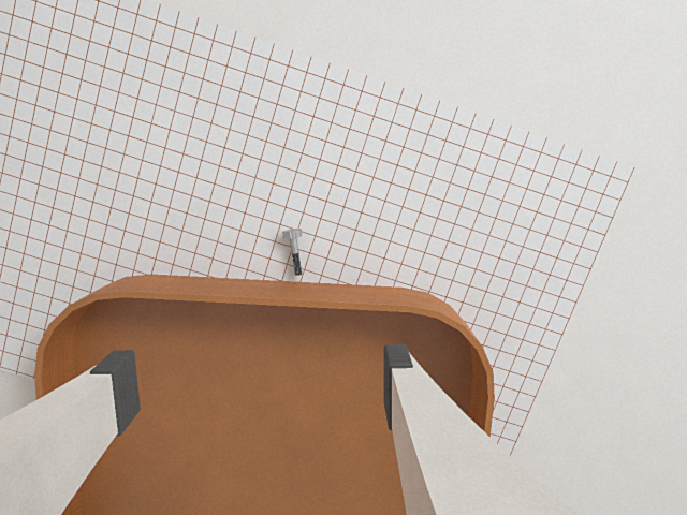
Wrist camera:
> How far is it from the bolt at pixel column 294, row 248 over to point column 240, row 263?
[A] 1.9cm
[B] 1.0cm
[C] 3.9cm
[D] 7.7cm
[C]
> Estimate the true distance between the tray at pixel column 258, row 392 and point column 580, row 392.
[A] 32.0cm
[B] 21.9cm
[B]
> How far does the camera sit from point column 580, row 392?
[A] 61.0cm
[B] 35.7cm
[B]
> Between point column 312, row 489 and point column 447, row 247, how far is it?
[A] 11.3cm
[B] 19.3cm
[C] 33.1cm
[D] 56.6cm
[B]
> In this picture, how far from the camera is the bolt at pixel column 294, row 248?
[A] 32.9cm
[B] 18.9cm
[A]
